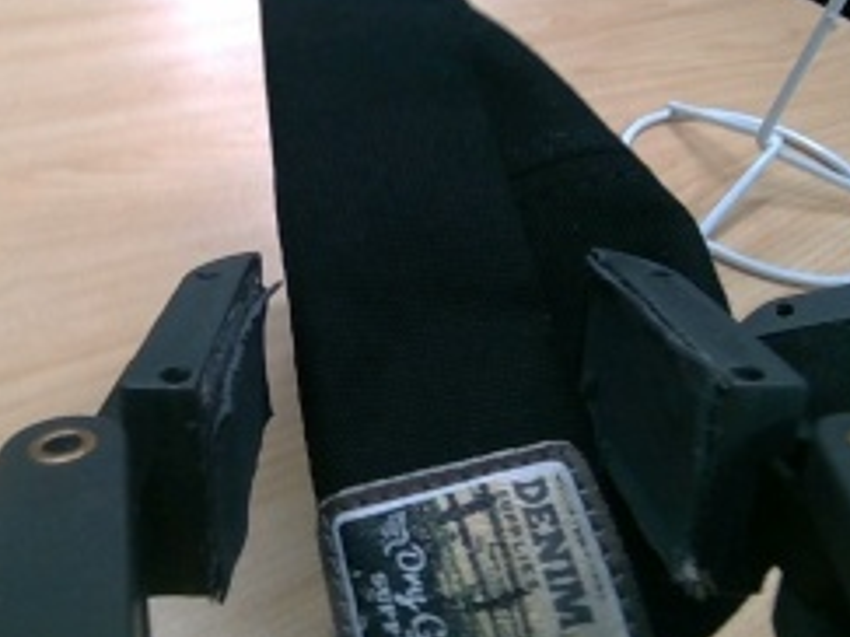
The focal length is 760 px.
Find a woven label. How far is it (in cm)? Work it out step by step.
Pixel: (487, 568)
Endpoints: (333, 623), (623, 559)
Size in pixels = √((623 - 333)² + (623 - 559)²) = 297 px
True size ≈ 3.2 cm
Depth = focal length · true size / size in pixels = 760 · 3.2 / 297 = 8.2 cm
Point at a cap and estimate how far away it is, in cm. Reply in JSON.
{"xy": [428, 201], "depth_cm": 13.7}
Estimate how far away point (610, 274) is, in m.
0.09
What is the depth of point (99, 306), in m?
0.27
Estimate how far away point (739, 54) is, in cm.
49.1
